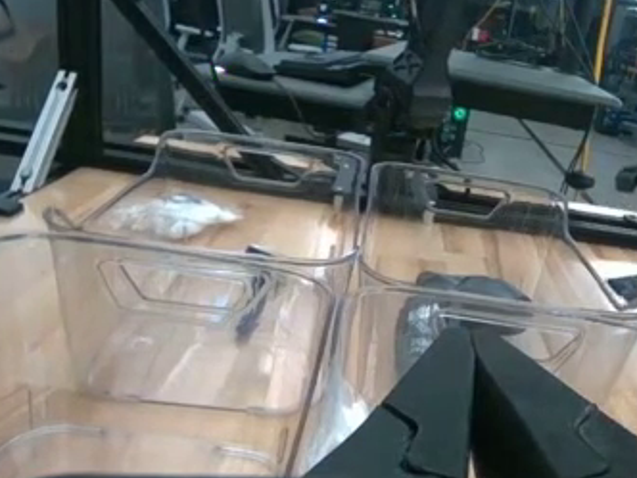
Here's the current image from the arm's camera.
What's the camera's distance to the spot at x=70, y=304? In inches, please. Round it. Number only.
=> 14
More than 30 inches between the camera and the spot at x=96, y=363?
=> no
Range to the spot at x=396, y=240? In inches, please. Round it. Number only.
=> 26
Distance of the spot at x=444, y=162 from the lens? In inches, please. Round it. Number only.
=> 30
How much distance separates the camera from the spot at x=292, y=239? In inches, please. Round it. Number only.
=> 25
